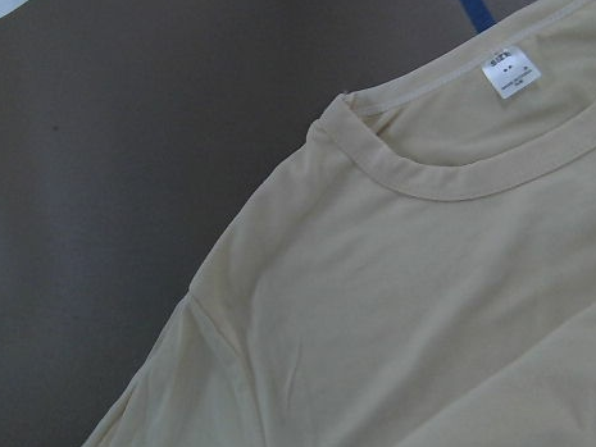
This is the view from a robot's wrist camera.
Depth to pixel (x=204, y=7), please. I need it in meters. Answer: ~0.384 m
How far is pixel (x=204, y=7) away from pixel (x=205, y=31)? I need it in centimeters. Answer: ~1.8 cm
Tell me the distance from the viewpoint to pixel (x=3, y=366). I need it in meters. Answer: ~0.389 m
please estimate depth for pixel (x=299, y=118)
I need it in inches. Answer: ~13.5 in
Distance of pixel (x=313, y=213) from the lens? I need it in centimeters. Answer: ~32.6 cm
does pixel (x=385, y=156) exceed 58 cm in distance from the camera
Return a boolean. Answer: false
